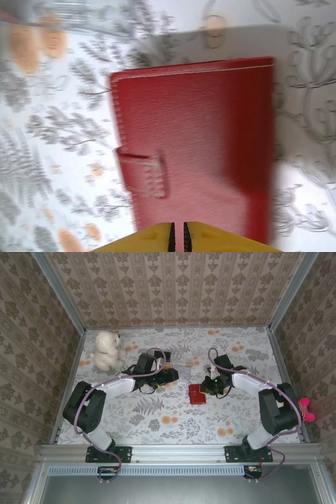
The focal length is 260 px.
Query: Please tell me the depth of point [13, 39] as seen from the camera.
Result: 8.1 in
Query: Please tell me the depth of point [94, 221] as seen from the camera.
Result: 8.5 in
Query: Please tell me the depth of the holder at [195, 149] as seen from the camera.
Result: 4.3 in
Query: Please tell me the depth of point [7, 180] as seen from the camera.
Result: 12.1 in
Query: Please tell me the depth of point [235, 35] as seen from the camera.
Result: 4.2 in
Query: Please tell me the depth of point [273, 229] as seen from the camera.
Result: 4.8 in
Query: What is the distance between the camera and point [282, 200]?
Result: 4.5 in
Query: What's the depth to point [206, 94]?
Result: 3.9 in
